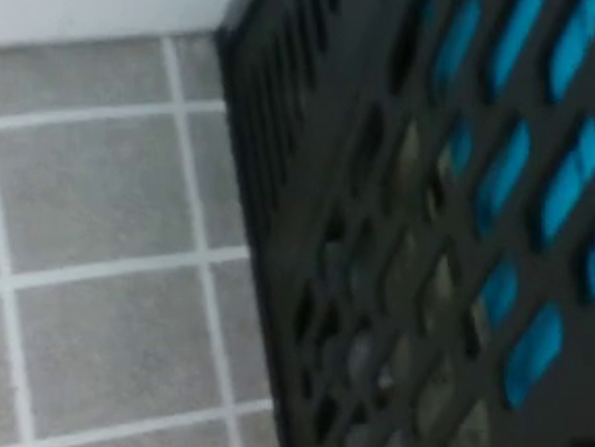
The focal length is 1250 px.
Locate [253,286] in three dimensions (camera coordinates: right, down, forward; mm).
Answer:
(-13, 19, 371)

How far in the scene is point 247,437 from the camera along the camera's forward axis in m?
0.358

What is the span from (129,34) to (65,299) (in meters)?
0.084

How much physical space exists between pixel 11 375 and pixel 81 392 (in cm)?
1.9

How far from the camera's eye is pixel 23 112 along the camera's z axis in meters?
0.365

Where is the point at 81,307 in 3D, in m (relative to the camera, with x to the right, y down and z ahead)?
(-0.060, 0.023, 0.355)

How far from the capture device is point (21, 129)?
36.3 cm

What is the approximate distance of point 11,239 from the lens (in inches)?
13.92

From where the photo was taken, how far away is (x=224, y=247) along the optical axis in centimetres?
37.0

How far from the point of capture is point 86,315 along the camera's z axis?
1.165 feet

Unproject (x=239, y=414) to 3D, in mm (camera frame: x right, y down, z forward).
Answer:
(-16, 55, 359)

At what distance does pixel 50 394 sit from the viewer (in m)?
0.347

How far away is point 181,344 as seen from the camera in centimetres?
35.9

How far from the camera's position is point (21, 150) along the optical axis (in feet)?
1.184
